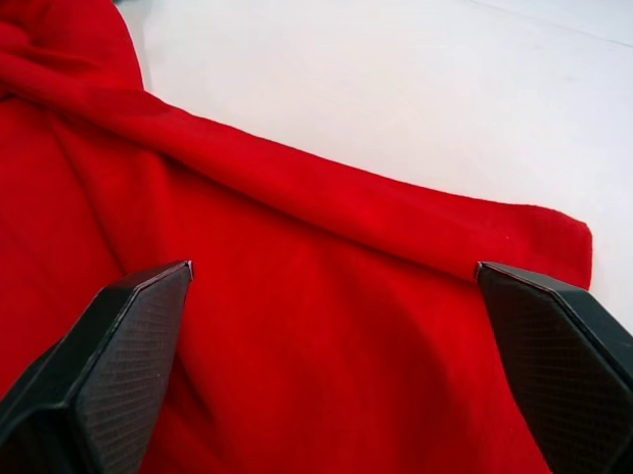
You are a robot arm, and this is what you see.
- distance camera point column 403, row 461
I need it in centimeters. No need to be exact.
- 10 centimeters
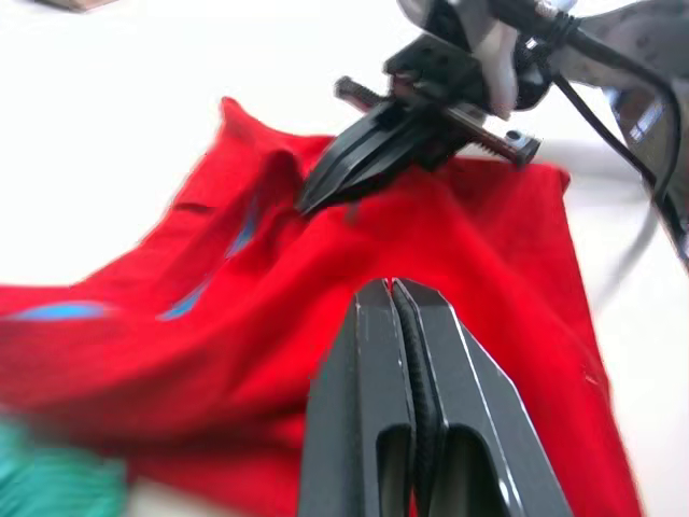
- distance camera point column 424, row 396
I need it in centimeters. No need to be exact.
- 6 centimeters
